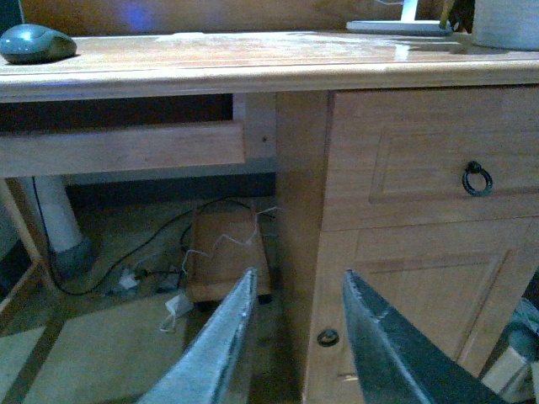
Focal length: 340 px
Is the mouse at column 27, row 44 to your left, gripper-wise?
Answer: yes
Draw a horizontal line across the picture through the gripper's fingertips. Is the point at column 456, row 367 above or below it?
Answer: below
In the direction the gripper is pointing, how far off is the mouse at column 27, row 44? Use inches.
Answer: 13.1 in
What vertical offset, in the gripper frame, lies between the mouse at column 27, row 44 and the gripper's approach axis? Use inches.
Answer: up: 1.6 in
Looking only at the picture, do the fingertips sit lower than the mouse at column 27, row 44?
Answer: yes
